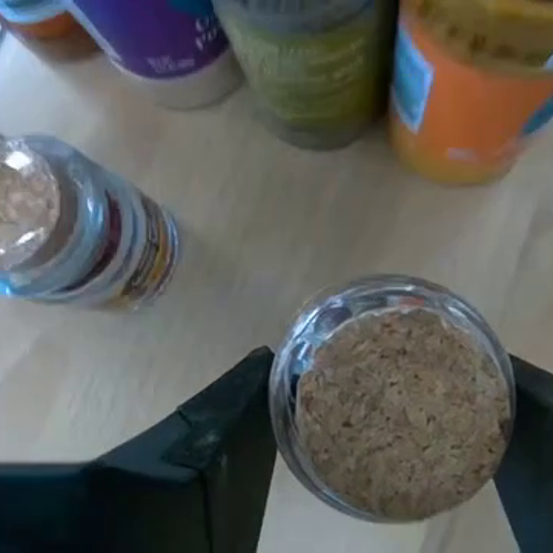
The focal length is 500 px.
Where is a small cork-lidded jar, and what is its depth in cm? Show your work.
Position in the image: (395, 394)
Opposite edges: (271, 410), (514, 388)
Size in pixels = √((514 - 271)² + (410 - 388)²) = 244 px
Physical size ≈ 3.7 cm
Distance = focal length · physical size / size in pixels = 500 · 3.7 / 244 = 7.6 cm
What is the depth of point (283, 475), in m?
0.15
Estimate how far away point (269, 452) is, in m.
0.08
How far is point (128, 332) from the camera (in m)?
0.16
